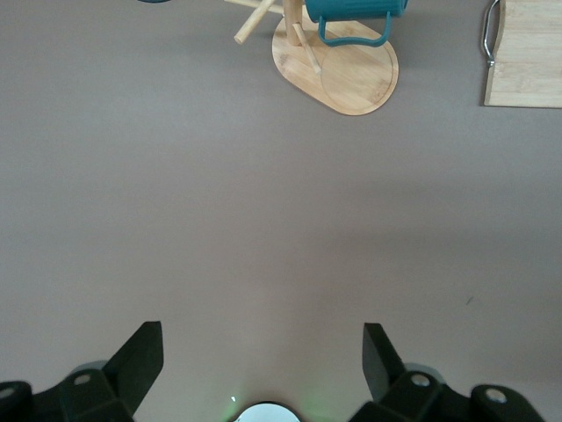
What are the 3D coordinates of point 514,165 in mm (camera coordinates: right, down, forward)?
(407, -87, 597)

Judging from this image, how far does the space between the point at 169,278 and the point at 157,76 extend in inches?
14.69

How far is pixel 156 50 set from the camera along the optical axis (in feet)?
1.90

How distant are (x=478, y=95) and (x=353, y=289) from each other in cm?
40.8

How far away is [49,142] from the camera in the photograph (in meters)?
0.62

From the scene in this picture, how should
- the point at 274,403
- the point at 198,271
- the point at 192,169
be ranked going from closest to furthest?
1. the point at 192,169
2. the point at 198,271
3. the point at 274,403

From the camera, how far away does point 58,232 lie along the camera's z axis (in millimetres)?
657

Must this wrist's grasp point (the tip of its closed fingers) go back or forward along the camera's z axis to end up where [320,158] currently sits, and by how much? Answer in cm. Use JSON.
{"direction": "forward", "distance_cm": 44.4}

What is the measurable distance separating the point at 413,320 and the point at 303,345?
223 millimetres

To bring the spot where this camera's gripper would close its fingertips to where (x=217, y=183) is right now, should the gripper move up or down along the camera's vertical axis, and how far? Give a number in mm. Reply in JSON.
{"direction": "up", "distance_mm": 120}

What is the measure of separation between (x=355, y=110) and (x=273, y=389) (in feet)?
1.90

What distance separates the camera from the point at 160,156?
0.62m

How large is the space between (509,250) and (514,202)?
3.53 inches

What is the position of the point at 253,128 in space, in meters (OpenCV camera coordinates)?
(-0.054, -0.152, 0.601)

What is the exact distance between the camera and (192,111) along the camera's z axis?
599mm

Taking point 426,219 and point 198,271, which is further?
point 198,271

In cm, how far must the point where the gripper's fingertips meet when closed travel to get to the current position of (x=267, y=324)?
54.1

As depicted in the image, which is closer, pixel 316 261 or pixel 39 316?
pixel 316 261

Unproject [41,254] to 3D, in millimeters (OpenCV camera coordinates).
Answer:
(-480, 79, 669)

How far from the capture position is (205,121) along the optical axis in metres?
0.60

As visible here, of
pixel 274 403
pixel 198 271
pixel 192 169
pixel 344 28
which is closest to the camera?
pixel 344 28

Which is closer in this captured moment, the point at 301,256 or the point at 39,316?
the point at 301,256

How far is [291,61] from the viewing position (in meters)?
0.57

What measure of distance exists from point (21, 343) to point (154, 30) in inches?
27.09

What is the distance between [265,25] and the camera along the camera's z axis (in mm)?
565

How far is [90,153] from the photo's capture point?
2.041 ft

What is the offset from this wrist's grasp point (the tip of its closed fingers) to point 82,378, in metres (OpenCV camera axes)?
(-0.053, -0.011, -0.058)
